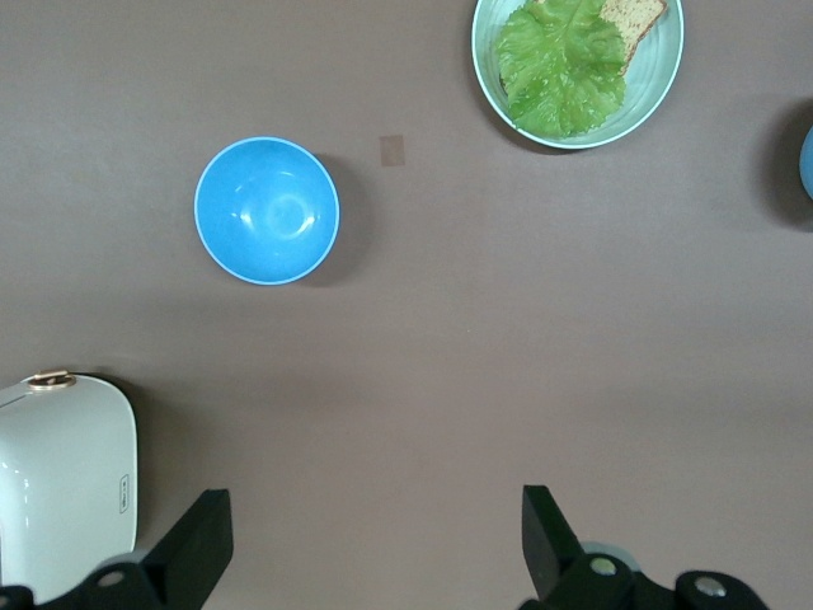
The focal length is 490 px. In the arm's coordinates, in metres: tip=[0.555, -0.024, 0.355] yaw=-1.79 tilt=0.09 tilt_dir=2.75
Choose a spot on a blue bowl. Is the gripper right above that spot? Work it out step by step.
Blue bowl: pixel (267, 200)
Where the gripper would land: (405, 309)
Gap right in the image ≈ -0.138 m
Gap up in the image ≈ 0.117 m
Image right, in the arm's axes = (cos(yaw), sin(yaw)) = (cos(-1.79), sin(-1.79)) = (-0.217, -0.976)
Image up, in the arm's axes = (-sin(yaw), cos(yaw)) = (0.976, -0.217)
Move = gap right × image right + gap up × image up = -0.138 × (-0.217, -0.976) + 0.117 × (0.976, -0.217) = (0.144, 0.109) m
Target = tip + move = (0.555, -0.024) + (0.144, 0.109) = (0.699, 0.085) m
Distance to move = √(0.144² + 0.109²) = 0.181 m
Lined up (within 0.02 m)? 0.181 ≥ 0.02, so no
